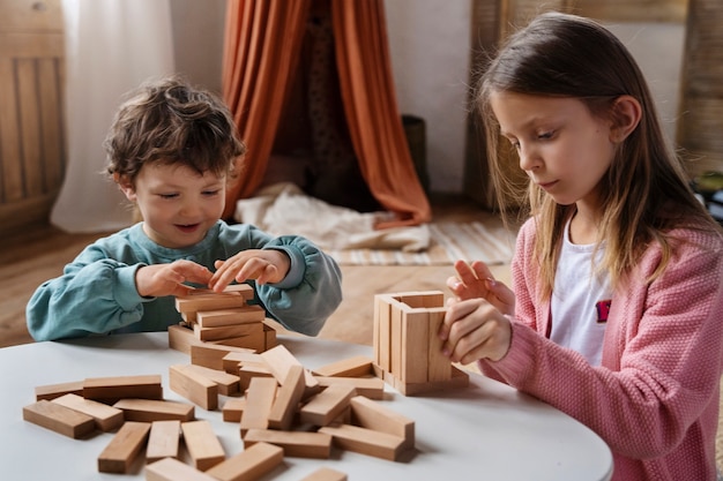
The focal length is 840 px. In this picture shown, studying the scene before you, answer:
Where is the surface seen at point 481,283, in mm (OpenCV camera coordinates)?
(161, 58, 1132)

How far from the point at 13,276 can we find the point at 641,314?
2492 mm

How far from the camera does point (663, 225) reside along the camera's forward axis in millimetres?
1077

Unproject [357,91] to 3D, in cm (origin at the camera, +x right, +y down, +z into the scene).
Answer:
(-2, -67, 378)

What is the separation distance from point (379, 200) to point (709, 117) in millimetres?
1521

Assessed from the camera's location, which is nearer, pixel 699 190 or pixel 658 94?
pixel 699 190

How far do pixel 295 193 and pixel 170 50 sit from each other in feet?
2.79

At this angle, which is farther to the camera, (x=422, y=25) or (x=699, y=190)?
(x=422, y=25)

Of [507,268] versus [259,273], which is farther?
[507,268]

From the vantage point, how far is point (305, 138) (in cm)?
441

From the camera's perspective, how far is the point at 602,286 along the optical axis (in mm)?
1151

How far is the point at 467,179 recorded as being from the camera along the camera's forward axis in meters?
4.66

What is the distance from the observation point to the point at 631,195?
1.10 metres

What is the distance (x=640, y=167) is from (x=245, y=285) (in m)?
0.55

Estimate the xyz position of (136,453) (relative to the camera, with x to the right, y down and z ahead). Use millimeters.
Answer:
(-209, 198, 779)

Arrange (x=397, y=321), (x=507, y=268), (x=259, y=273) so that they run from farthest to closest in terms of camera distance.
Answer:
(x=507, y=268) > (x=259, y=273) > (x=397, y=321)

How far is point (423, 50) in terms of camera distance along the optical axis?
4.62 m

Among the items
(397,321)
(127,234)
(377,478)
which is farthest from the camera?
(127,234)

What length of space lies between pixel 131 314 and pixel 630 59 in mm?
760

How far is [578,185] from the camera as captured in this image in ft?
3.55

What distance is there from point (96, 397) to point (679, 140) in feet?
11.6

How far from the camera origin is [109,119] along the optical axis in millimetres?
3631

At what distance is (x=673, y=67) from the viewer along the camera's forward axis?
3.89m
